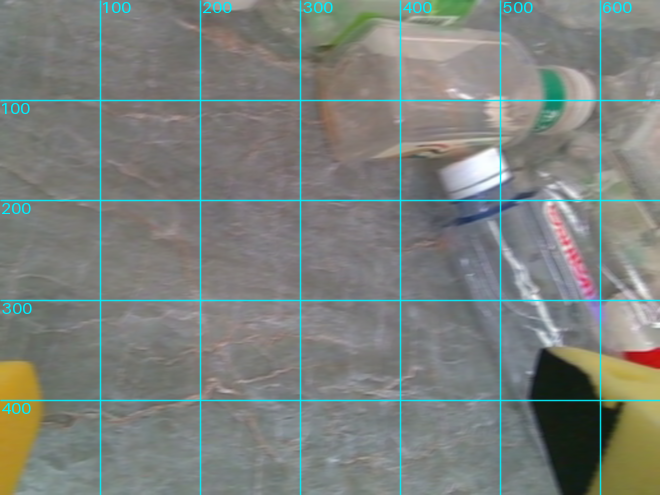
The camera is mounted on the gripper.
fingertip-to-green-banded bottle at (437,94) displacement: Right: 7 cm / up: 1 cm / forward: 15 cm.
